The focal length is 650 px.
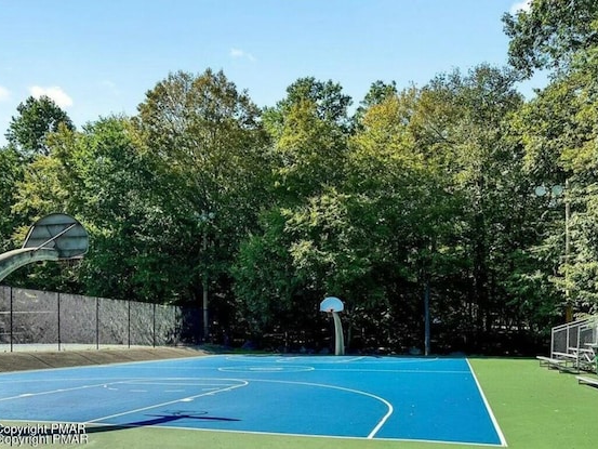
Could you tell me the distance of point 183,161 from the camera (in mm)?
33391

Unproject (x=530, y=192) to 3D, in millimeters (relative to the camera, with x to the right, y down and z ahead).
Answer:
(10761, -1509, 30027)

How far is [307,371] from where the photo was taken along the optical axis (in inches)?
755

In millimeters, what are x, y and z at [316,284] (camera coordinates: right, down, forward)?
(806, 2771, 30065)

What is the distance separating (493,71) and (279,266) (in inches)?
644

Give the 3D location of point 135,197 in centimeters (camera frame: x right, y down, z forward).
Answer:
(-855, -142, 3376)

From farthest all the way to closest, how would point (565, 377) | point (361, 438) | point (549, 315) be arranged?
point (549, 315)
point (565, 377)
point (361, 438)

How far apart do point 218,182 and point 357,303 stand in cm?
972

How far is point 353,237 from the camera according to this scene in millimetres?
29147

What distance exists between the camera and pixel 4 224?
124 feet

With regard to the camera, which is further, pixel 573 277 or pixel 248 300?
pixel 248 300

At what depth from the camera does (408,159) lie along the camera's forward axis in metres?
30.6

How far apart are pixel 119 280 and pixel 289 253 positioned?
10089mm

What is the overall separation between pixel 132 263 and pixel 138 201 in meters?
3.42

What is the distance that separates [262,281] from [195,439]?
869 inches

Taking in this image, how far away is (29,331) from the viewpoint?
26.8 m

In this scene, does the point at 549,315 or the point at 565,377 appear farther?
the point at 549,315

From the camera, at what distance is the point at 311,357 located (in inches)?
1044

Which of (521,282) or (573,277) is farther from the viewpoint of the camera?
(521,282)

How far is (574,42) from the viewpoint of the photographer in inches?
675

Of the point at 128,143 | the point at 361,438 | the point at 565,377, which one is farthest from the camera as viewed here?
the point at 128,143

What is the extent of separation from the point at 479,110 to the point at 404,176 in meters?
6.54

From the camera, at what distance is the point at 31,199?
37.2 meters
